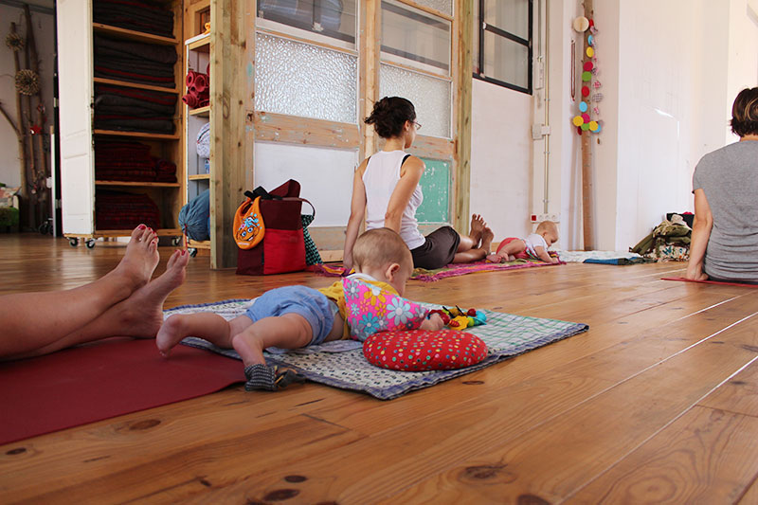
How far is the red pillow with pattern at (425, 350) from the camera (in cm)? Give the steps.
Edges: (362, 352), (487, 346)
Actual size: about 25.6 cm
Apparent size = sqrt((487 - 362)^2 + (352 - 346)^2) = 125 px
Focal length: about 570 px
Distance from the camera = focal length * actual size / apparent size = 570 * 25.6 / 125 = 116.7 cm
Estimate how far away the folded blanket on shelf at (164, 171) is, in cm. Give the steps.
Edges: (165, 158), (165, 182)
Actual size: about 21.8 cm
Apparent size = 182 - 158 = 24 px
Distance from the camera = focal length * actual size / apparent size = 570 * 21.8 / 24 = 517.8 cm
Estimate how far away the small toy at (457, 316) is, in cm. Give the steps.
Edges: (428, 313), (486, 322)
Actual size: about 17.1 cm
Apparent size = sqrt((486 - 428)^2 + (322 - 313)^2) = 59 px
Distance from the camera = focal length * actual size / apparent size = 570 * 17.1 / 59 = 165.2 cm
